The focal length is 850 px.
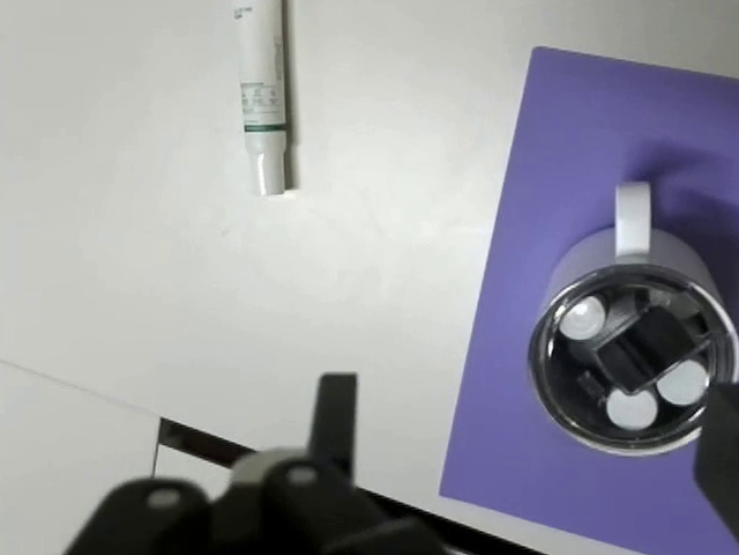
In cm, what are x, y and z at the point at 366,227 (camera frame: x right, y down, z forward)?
(-0.2, -2.8, 48.3)

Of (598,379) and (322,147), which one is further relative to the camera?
(322,147)

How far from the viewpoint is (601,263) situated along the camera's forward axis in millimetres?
375

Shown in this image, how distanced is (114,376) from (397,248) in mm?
213

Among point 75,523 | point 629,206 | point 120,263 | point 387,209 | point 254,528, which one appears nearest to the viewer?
point 254,528

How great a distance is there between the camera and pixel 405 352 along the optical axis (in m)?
0.495

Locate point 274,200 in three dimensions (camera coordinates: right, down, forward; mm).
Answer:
(-55, -44, 495)

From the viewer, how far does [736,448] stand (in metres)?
0.147

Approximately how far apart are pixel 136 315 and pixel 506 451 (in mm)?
245

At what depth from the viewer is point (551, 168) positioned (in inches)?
17.62

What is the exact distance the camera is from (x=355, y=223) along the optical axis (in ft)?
1.591

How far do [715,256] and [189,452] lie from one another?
0.343 meters

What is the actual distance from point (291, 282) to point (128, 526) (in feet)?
1.311

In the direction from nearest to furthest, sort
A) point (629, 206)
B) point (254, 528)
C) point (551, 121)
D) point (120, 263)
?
1. point (254, 528)
2. point (629, 206)
3. point (551, 121)
4. point (120, 263)

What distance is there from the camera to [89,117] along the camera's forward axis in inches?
20.28

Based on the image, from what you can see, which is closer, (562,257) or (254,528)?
(254,528)

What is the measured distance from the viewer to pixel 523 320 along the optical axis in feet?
1.542

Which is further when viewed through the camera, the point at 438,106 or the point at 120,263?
the point at 120,263

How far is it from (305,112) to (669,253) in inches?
8.31

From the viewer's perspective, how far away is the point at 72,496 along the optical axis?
58.8cm

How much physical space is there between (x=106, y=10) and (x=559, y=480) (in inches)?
14.74

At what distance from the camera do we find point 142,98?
503 millimetres

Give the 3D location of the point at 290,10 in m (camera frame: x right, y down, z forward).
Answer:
(-0.043, -0.143, 0.466)
